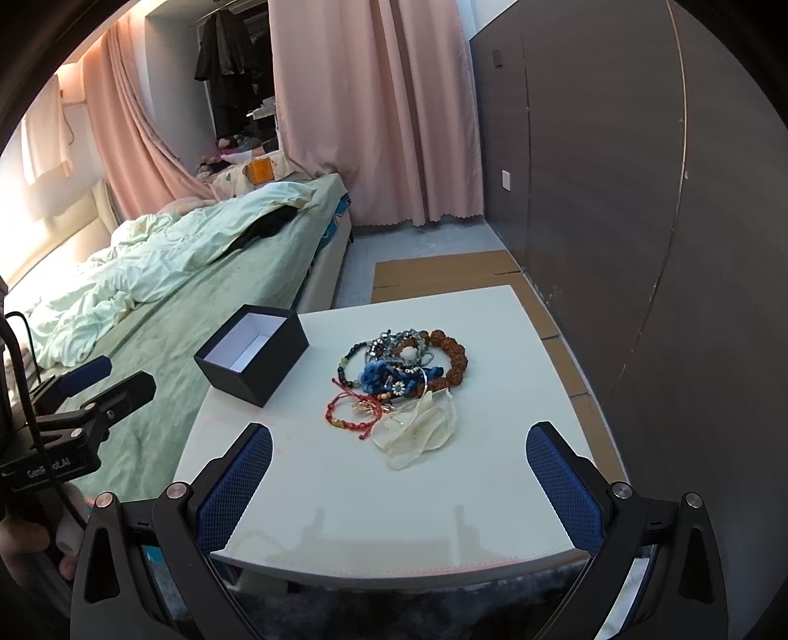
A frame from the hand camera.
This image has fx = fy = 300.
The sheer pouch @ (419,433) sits 10.4 in from the camera.
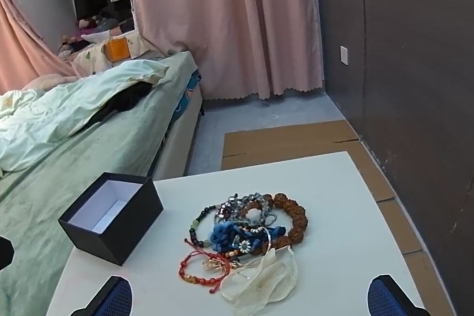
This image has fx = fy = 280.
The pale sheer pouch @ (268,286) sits 10.6 in from the camera.
